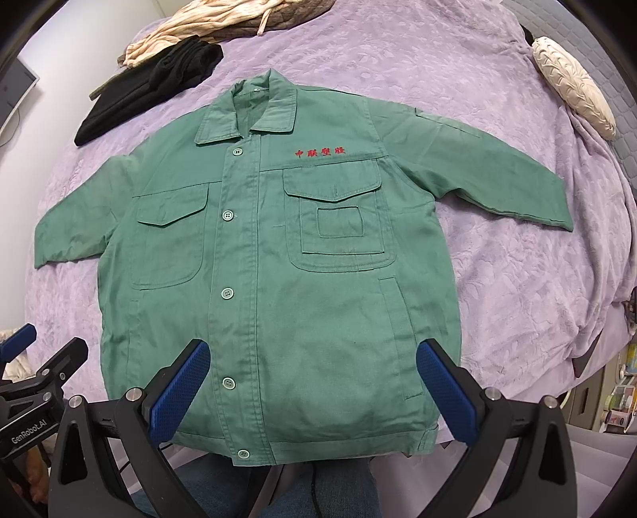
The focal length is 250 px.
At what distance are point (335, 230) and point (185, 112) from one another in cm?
40.4

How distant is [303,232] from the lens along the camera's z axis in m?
0.306

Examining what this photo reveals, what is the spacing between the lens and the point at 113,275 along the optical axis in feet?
0.975

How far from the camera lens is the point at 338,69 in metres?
0.384

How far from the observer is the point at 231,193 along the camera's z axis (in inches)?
12.66

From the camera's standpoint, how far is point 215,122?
34.8cm

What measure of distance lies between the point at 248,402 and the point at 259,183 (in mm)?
283

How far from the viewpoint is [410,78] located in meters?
0.374

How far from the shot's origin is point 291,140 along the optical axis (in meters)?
0.332

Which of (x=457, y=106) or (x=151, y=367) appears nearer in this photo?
(x=151, y=367)

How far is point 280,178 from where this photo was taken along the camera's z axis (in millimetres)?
320

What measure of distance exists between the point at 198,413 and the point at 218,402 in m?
0.038

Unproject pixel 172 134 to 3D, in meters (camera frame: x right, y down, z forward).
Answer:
(-0.256, -0.248, 0.345)

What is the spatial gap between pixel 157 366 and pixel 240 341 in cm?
13.2

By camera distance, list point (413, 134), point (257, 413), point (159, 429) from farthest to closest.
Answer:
point (413, 134) → point (257, 413) → point (159, 429)

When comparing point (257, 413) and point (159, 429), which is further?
point (257, 413)

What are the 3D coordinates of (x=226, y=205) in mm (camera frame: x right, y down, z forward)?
(-119, -91, 320)

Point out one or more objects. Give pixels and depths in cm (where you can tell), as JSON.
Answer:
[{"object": "cream cushion", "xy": [573, 88]}, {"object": "green work jacket", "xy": [278, 255], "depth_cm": 29.6}]
